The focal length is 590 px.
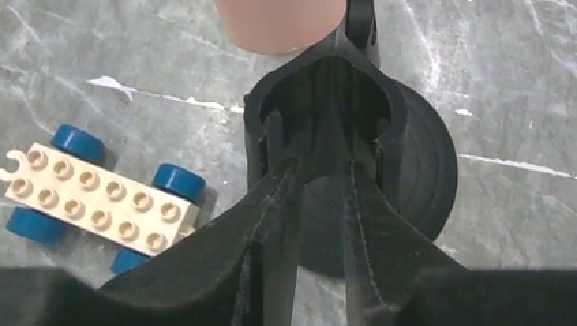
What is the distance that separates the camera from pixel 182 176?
321mm

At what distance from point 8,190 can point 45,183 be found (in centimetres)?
2.0

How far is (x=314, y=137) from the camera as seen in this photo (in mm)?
153

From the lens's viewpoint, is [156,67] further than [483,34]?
Yes

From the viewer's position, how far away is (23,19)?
39.0 cm

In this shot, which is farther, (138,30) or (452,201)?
(138,30)

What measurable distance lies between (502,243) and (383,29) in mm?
143

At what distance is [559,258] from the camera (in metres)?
0.308

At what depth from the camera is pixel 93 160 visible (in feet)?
1.129

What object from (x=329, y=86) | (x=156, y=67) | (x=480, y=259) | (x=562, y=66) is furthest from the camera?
(x=156, y=67)

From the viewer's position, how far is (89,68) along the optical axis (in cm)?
37.3

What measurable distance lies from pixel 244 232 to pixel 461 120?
262mm

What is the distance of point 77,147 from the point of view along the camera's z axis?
1.097 feet

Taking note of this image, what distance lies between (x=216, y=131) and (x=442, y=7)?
158 mm

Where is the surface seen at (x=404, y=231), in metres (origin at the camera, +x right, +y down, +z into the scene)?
(0.019, 0.011, 0.097)

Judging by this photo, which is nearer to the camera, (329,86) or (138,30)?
(329,86)

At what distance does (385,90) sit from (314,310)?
19.6 cm

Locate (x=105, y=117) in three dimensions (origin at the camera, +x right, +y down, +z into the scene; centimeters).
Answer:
(-10.9, -2.8, 36.3)

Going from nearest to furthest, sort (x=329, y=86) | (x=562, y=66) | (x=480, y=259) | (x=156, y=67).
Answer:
(x=329, y=86), (x=480, y=259), (x=562, y=66), (x=156, y=67)

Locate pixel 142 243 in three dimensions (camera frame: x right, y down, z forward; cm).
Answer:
(-7.3, 4.0, 31.1)

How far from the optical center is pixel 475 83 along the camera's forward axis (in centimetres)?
33.9

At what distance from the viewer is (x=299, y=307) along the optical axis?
0.320 meters

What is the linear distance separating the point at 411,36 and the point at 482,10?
0.157 ft
